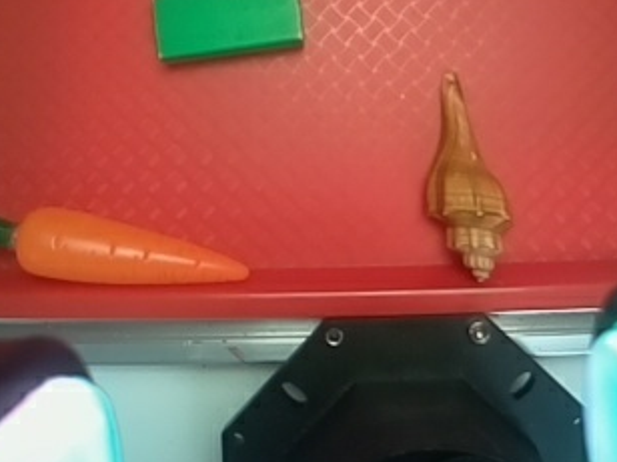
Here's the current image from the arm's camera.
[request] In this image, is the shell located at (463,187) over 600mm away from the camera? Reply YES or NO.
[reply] NO
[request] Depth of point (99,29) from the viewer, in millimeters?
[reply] Its depth is about 284mm.
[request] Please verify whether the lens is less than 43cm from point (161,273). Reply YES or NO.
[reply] YES
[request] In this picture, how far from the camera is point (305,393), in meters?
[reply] About 0.276m.
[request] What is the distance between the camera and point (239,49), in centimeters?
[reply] It's roughly 27.3cm from the lens.
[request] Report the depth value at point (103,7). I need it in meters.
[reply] About 0.284m.
